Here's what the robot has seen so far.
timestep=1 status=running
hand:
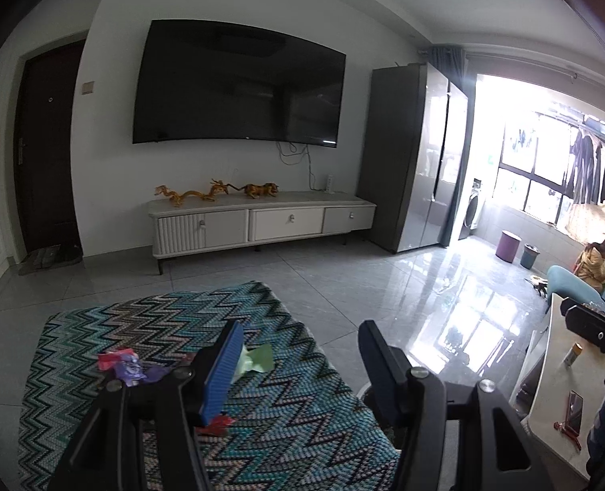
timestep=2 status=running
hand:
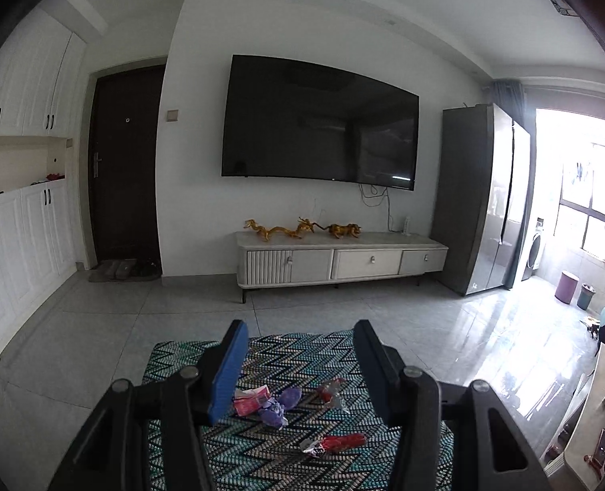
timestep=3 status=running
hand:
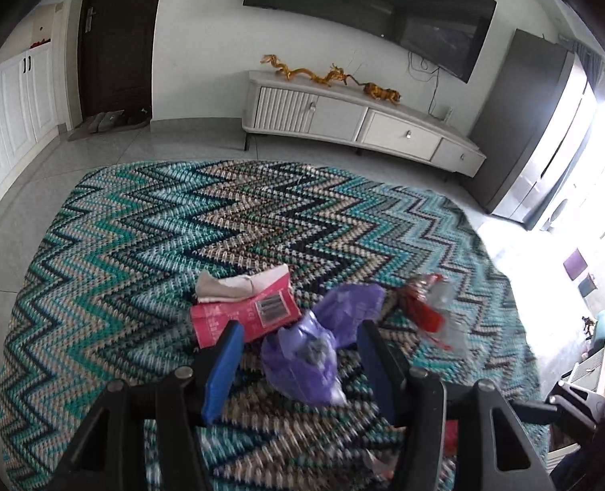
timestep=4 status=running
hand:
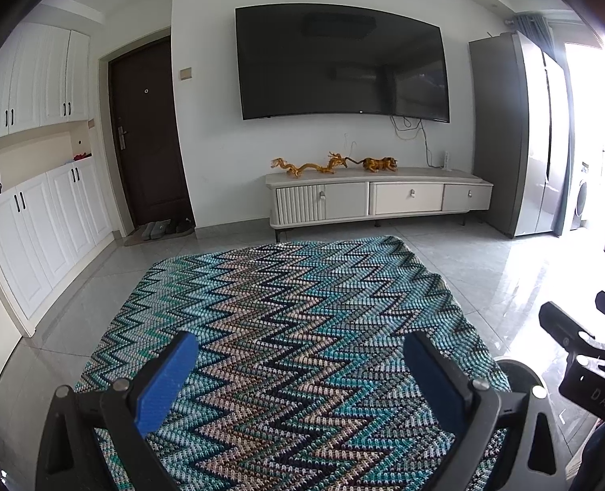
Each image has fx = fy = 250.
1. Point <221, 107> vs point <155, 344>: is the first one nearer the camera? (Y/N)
N
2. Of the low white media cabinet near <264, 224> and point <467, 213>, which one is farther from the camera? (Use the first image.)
point <467, 213>
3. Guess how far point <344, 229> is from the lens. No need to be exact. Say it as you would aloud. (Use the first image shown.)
two hundred nine centimetres
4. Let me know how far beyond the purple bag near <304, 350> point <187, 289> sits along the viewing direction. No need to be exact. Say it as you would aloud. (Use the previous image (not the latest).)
five centimetres
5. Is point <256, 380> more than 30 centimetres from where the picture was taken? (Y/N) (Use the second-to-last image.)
N
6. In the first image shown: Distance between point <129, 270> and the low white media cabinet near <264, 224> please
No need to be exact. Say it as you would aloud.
one hundred centimetres
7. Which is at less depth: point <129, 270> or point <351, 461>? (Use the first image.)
point <351, 461>
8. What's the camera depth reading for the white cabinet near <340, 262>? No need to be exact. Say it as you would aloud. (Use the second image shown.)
one hundred seventy-two centimetres
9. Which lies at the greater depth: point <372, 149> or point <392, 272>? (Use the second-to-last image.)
point <372, 149>
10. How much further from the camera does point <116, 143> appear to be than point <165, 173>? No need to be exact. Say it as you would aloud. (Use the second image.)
twenty-four centimetres
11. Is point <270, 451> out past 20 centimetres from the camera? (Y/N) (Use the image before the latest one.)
N
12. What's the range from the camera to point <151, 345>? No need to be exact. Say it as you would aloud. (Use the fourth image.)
twenty-nine centimetres
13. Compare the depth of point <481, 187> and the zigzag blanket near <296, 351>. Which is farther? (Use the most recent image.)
point <481, 187>
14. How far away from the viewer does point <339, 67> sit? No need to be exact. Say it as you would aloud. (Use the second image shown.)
one hundred fifty-five centimetres
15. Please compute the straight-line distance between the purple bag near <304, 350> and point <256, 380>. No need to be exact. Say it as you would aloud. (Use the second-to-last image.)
five centimetres
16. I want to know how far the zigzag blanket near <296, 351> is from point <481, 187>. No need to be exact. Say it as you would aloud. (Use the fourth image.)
two hundred five centimetres
